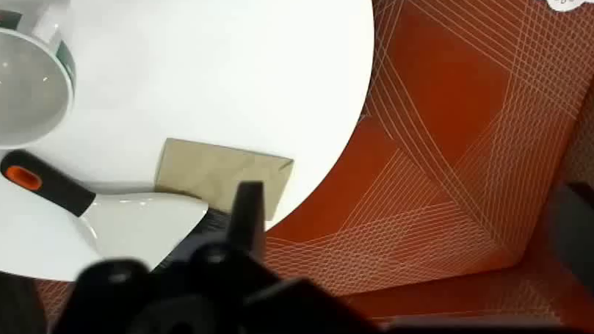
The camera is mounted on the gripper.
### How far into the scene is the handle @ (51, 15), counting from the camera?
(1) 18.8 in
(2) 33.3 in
1

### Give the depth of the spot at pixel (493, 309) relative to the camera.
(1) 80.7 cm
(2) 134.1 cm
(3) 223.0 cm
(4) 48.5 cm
2

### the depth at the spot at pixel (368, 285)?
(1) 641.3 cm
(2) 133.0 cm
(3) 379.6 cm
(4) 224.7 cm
2

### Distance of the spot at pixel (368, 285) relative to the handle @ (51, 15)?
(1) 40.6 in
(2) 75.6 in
1

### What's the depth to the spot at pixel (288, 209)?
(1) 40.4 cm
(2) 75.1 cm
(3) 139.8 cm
2

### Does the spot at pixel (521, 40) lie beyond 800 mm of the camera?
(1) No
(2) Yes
2

